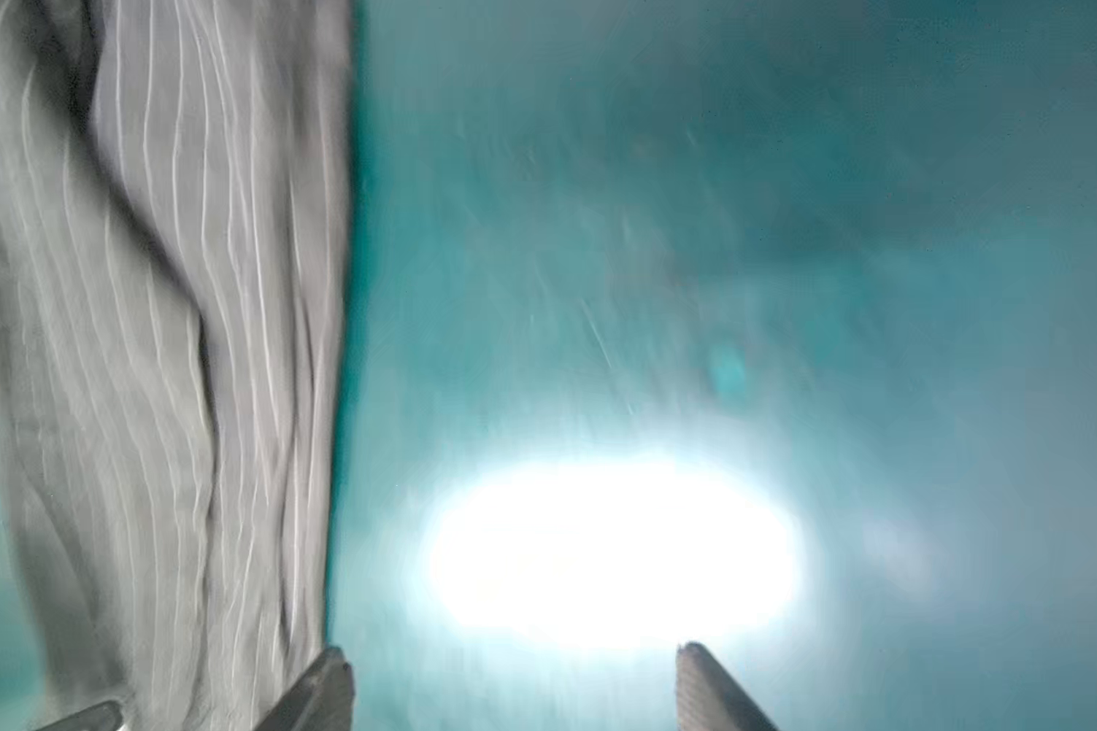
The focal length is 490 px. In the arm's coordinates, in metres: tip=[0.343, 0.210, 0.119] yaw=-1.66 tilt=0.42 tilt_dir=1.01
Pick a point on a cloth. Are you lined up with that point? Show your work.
Cloth: at (135, 103)
Spot straight below the gripper: (594, 459)
Gap right in the picture ≈ -0.205 m
Gap up in the picture ≈ 0.130 m
Picture right, in the arm's axes = (cos(yaw), sin(yaw)) = (cos(-1.66), sin(-1.66)) = (-0.089, -0.996)
Picture up, in the arm's axes = (-sin(yaw), cos(yaw)) = (0.996, -0.089)
Move = gap right × picture right + gap up × picture up = -0.205 × (-0.089, -0.996) + 0.130 × (0.996, -0.089) = (0.148, 0.193) m
New position = tip + move = (0.343, 0.210) + (0.148, 0.193) = (0.491, 0.403) m
Distance to move = √(0.148² + 0.193²) = 0.243 m
Lined up (within 0.02 m)? 0.243 ≥ 0.02, so no
